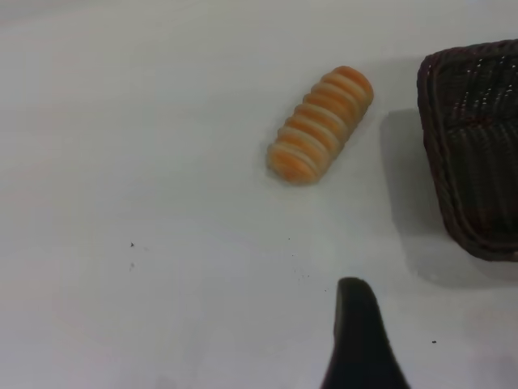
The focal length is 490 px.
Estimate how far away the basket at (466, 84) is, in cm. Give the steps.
Physical size ≈ 18.9 cm
Edge pixels: (467, 47), (467, 251)
Size in pixels = 251 - 47 = 204 px
Depth = focal length * physical size / size in pixels = 490 * 18.9 / 204 = 45.4 cm
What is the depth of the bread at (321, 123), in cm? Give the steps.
Physical size ≈ 14.2 cm
Edge pixels: (282, 178), (358, 72)
Size in pixels = sqrt((358 - 282)^2 + (178 - 72)^2) = 130 px
Depth = focal length * physical size / size in pixels = 490 * 14.2 / 130 = 53.5 cm
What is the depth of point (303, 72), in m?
0.580
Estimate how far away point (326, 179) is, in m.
0.525
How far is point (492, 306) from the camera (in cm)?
47.6
